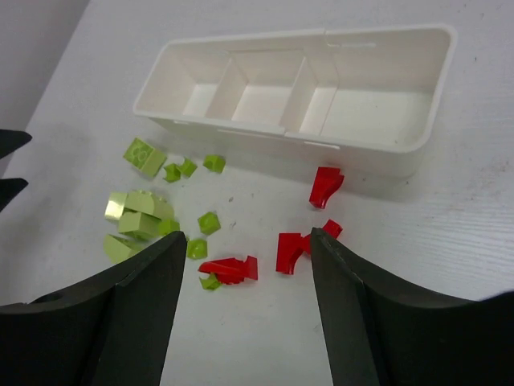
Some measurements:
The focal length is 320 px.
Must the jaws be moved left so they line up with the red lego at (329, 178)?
no
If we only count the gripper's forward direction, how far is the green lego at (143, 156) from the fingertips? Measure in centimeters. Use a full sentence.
The axial distance from the jaws to the green lego at (143, 156) is 19.9 cm.
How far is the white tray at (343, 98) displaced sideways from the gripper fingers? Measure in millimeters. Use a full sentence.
In the left-right direction, the white tray at (343, 98) is displaced from the claw by 85 mm to the right.
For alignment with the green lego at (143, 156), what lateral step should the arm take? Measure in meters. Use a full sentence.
The sideways correction needed to align the end effector with the green lego at (143, 156) is 0.132 m to the left.
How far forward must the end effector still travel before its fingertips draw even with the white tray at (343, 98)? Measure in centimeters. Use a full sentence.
In the pointing direction, the distance still to close between the jaws and the white tray at (343, 98) is 17.7 cm.
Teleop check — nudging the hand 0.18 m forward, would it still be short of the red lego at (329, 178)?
no
